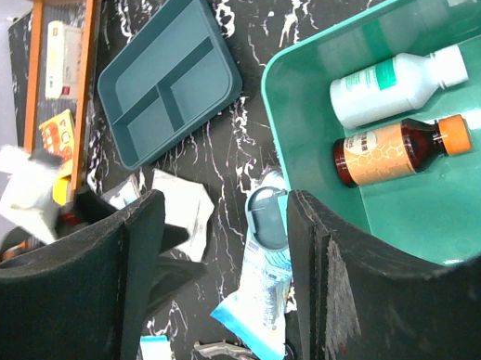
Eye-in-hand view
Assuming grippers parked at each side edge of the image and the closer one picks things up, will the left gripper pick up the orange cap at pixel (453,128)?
no
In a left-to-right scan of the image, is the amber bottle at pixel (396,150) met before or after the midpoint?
after
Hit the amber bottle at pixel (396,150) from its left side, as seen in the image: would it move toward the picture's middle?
no
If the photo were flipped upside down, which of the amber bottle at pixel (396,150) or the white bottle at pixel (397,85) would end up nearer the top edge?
the amber bottle
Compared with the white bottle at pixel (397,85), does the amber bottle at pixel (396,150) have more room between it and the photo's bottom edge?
no
